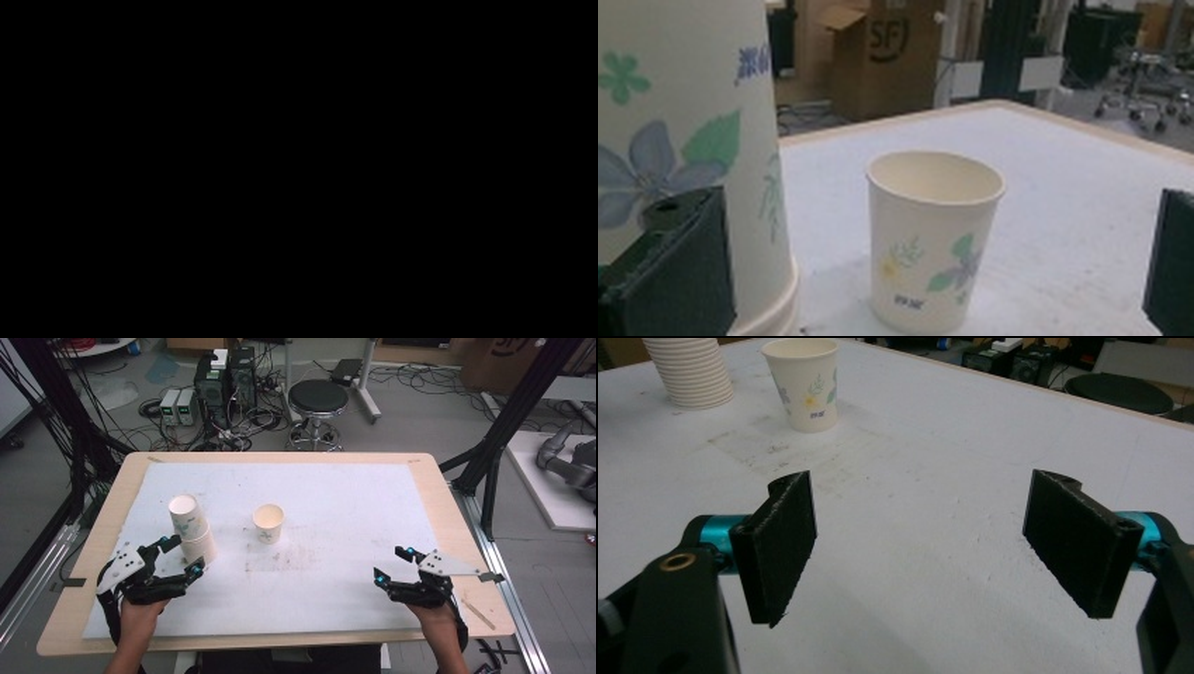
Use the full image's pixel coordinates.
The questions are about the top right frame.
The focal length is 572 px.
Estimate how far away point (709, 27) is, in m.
0.103
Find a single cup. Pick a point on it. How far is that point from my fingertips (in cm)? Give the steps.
Where the fingertips would meet: pixel (938, 252), depth: about 11.4 cm
Single cup: pixel (935, 240), depth: about 26.6 cm
Ahead = object depth - fingertip depth = 26.6 - 11.4 = 15.2 cm
Right of the fingertips: about 1.2 cm
Down from the fingertips: about 0.4 cm
Distance = sqrt(ahead^2 + right^2 + down^2) = sqrt(15.2^2 + 1.2^2 + 0.4^2) = 15.3 cm
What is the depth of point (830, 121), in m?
2.820
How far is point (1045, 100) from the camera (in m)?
2.974
